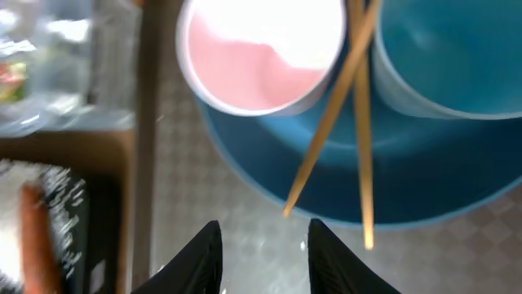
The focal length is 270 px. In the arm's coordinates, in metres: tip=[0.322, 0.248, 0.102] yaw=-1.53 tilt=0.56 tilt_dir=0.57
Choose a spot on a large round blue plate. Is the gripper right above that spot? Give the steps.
Large round blue plate: at (391, 192)
Where the gripper would land: (290, 212)
Gap right in the picture ≈ 0.056 m
Gap up in the picture ≈ 0.011 m
Picture right, in the arm's axes = (cos(yaw), sin(yaw)) = (cos(-1.53), sin(-1.53)) = (0.041, -0.999)
Picture up, in the arm's axes = (-sin(yaw), cos(yaw)) = (0.999, 0.041)
Move = gap right × picture right + gap up × picture up = 0.056 × (0.041, -0.999) + 0.011 × (0.999, 0.041) = (0.013, -0.055) m
New position = tip + move = (0.322, 0.248) + (0.013, -0.055) = (0.335, 0.193) m
Length of the move = √(0.013² + (-0.055)²) = 0.057 m
Lined up (within 0.02 m)? 0.057 ≥ 0.02, so no
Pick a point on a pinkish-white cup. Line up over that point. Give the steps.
Pinkish-white cup: at (261, 57)
Where the gripper would land: (290, 212)
Gap right in the picture ≈ -0.009 m
Gap up in the picture ≈ 0.080 m
Picture right, in the arm's axes = (cos(yaw), sin(yaw)) = (cos(-1.53), sin(-1.53)) = (0.041, -0.999)
Picture up, in the arm's axes = (-sin(yaw), cos(yaw)) = (0.999, 0.041)
Move = gap right × picture right + gap up × picture up = -0.009 × (0.041, -0.999) + 0.080 × (0.999, 0.041) = (0.080, 0.012) m
New position = tip + move = (0.322, 0.248) + (0.080, 0.012) = (0.402, 0.260) m
Length of the move = √(0.080² + 0.012²) = 0.081 m
Lined up before moving (within 0.02 m)? 0.081 ≥ 0.02, so no
